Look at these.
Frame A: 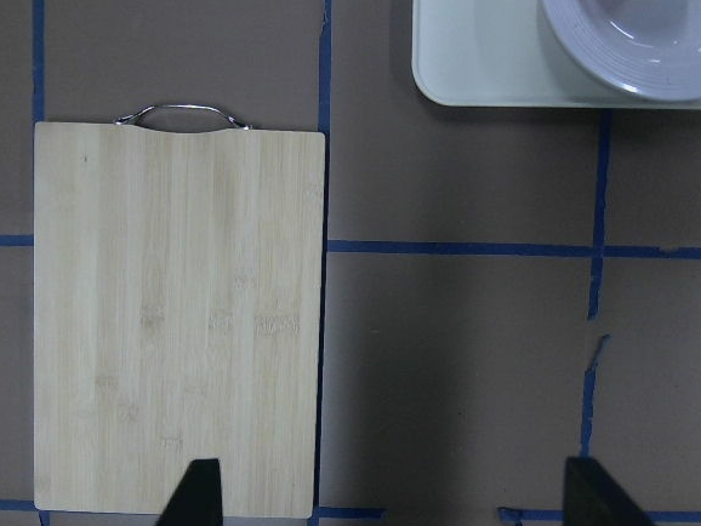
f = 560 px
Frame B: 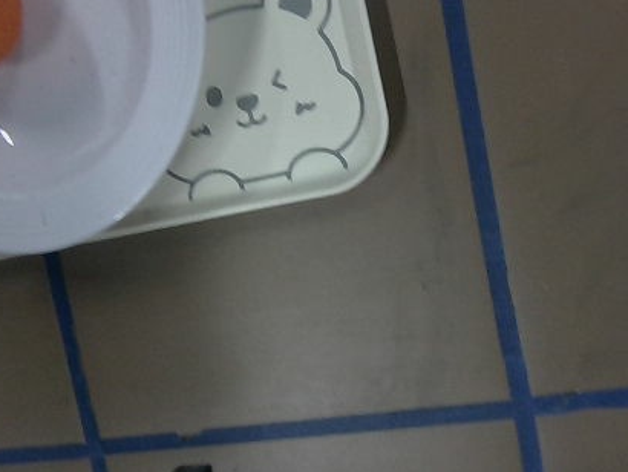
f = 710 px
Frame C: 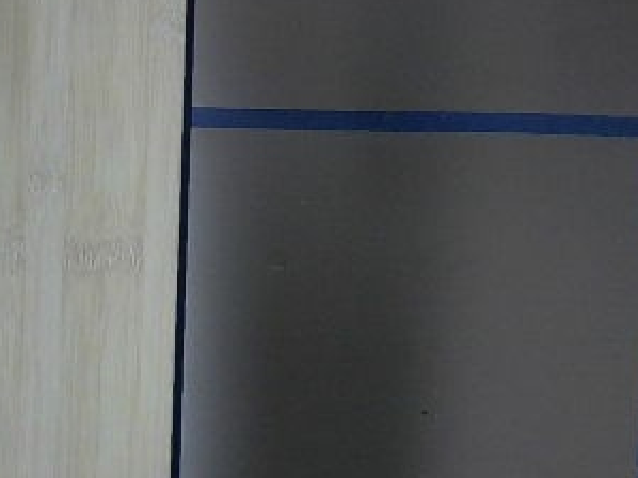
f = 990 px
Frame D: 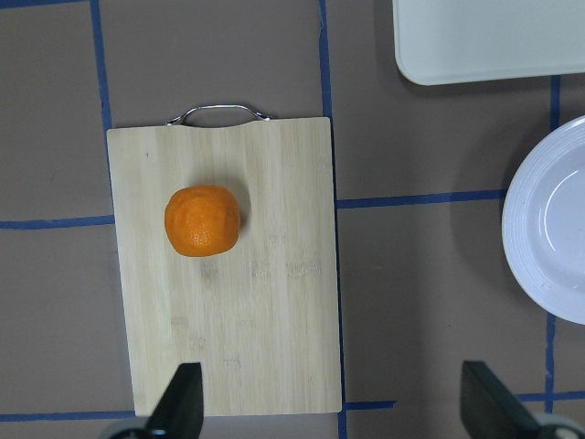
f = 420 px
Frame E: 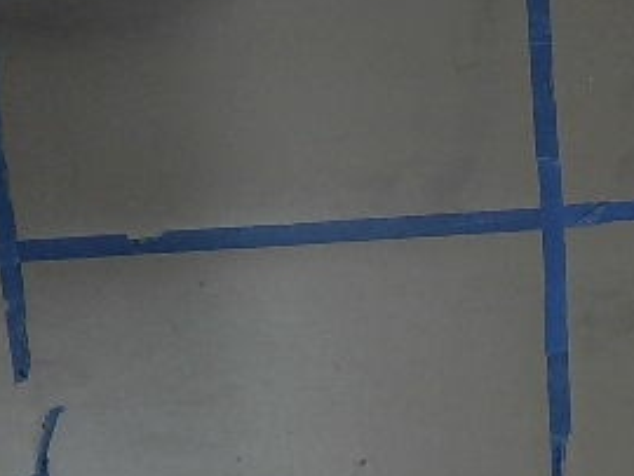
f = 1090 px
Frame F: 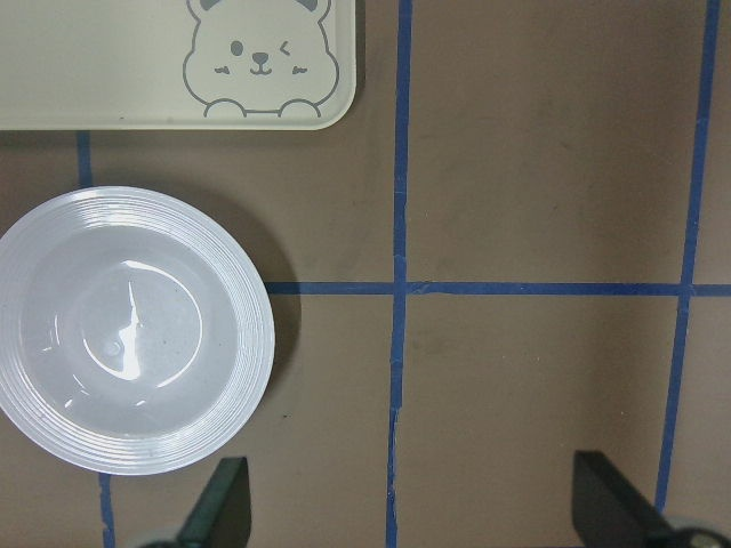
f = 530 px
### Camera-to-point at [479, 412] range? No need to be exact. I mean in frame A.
19 inches

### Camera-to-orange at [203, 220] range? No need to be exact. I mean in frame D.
15 inches

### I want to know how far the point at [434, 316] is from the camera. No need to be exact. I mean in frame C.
20 inches

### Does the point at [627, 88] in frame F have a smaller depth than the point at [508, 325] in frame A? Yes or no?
yes

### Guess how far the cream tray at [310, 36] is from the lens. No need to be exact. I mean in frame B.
14 inches

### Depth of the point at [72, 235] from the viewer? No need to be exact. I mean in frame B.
14 inches

